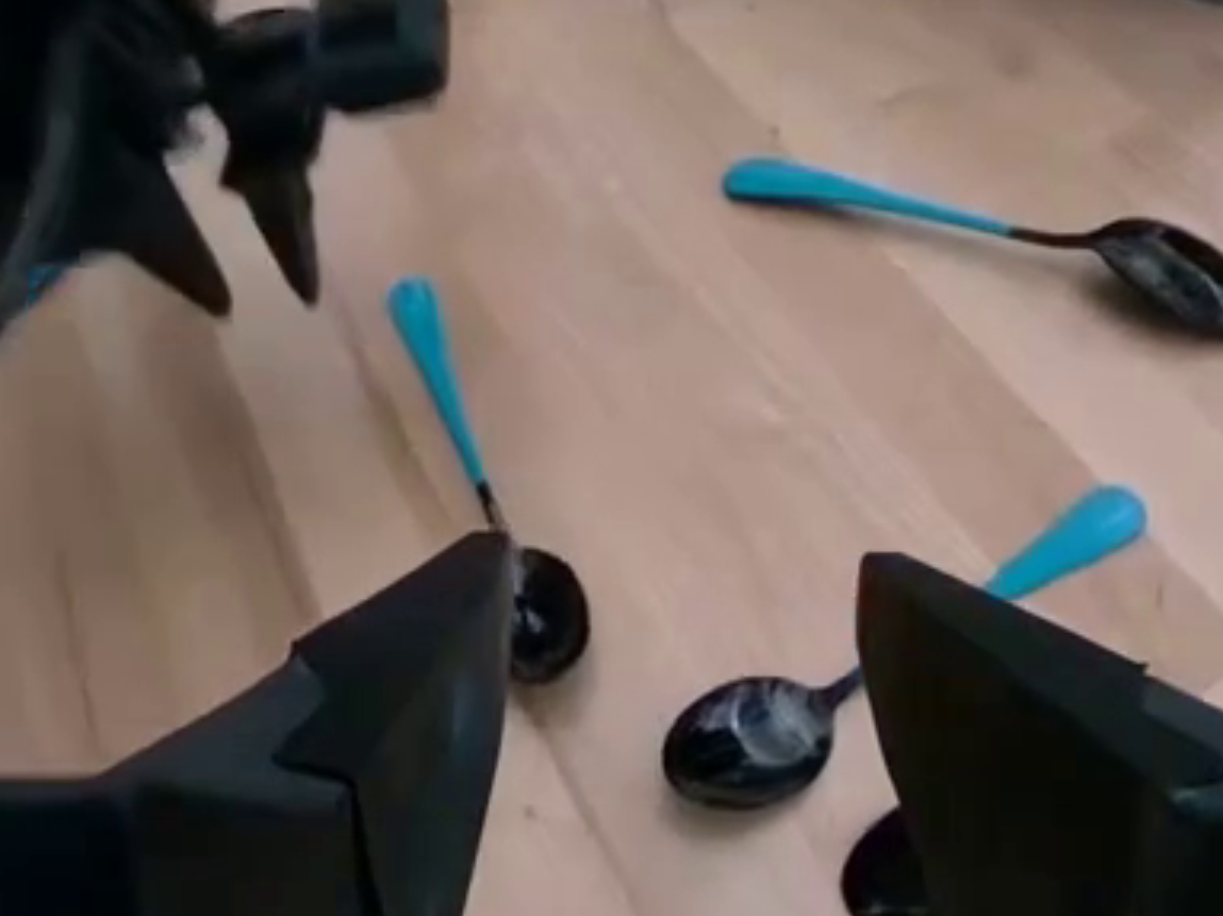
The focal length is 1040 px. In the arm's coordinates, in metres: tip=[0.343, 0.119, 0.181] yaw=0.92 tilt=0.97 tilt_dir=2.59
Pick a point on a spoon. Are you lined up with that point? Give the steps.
Spoon: pixel (1183, 276)
Where the gripper would land if it went straight down: (744, 882)
Error right in the picture ≈ 0.165 m
Error up in the picture ≈ 0.188 m
Picture right, in the arm's axes = (cos(yaw), sin(yaw)) = (cos(0.92), sin(0.92)) = (0.606, 0.796)
Picture up, in the arm's axes = (-sin(yaw), cos(yaw)) = (-0.796, 0.606)
Move = error right * picture right + error up * picture up = 0.165 * (0.606, 0.796) + 0.188 * (-0.796, 0.606) = (-0.050, 0.245) m
Goal = tip + move = (0.343, 0.119) + (-0.050, 0.245) = (0.293, 0.364) m
Length of the move = sqrt((-0.050)^2 + 0.245^2) = 0.250 m
Lined up (within 0.02 m)? 0.250 >= 0.02, so no
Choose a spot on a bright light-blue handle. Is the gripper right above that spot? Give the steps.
Bright light-blue handle: pixel (1096, 528)
Where the gripper would land if it went straight down: (744, 882)
Error right in the picture ≈ 0.114 m
Error up in the picture ≈ 0.098 m
Picture right, in the arm's axes = (cos(yaw), sin(yaw)) = (cos(0.92), sin(0.92)) = (0.606, 0.796)
Picture up, in the arm's axes = (-sin(yaw), cos(yaw)) = (-0.796, 0.606)
Move = error right * picture right + error up * picture up = 0.114 * (0.606, 0.796) + 0.098 * (-0.796, 0.606) = (-0.009, 0.150) m
Goal = tip + move = (0.343, 0.119) + (-0.009, 0.150) = (0.334, 0.269) m
Length of the move = sqrt((-0.009)^2 + 0.150^2) = 0.150 m
Lined up (within 0.02 m)? 0.150 >= 0.02, so no
